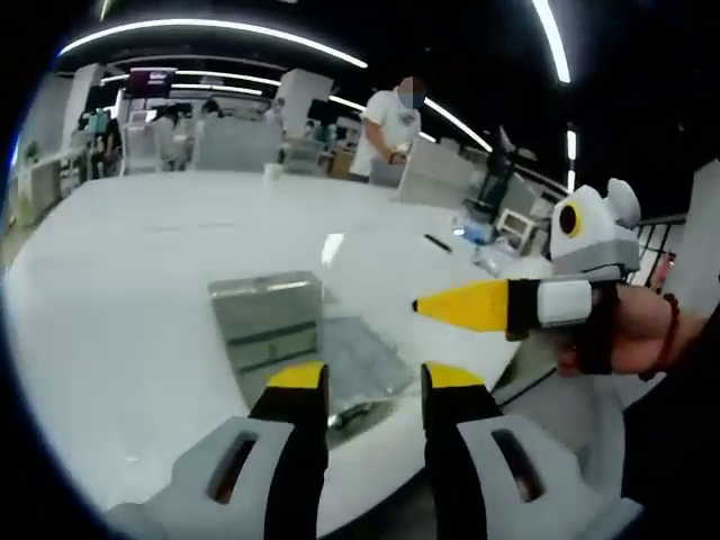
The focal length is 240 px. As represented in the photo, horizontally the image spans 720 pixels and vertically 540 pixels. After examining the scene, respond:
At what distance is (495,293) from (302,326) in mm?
211

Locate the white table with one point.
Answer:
(124, 281)

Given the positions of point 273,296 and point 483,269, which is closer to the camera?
point 273,296

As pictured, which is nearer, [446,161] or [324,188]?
[324,188]

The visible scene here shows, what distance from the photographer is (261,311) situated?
27.2cm

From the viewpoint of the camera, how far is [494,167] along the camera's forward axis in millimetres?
1776

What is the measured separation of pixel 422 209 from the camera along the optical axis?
1.26m

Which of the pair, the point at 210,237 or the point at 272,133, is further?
the point at 272,133

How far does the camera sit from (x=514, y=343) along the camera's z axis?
1.317ft

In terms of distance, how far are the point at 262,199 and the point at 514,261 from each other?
104.8cm

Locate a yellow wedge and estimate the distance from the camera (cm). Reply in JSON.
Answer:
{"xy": [464, 306], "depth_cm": 11.6}

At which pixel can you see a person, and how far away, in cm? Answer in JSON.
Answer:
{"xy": [388, 124], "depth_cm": 140.7}

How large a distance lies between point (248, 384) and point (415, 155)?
117.6cm

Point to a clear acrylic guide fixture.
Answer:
(295, 329)

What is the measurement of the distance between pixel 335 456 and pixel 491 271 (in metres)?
0.69

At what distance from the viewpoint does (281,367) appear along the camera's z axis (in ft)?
0.79

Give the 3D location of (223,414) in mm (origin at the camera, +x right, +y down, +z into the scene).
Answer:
(-141, 146, 163)

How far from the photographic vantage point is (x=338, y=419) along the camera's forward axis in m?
0.17

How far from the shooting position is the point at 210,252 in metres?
0.38

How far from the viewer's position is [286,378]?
0.296ft

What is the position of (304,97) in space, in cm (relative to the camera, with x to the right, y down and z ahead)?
(-143.6, -361.1, 419.2)
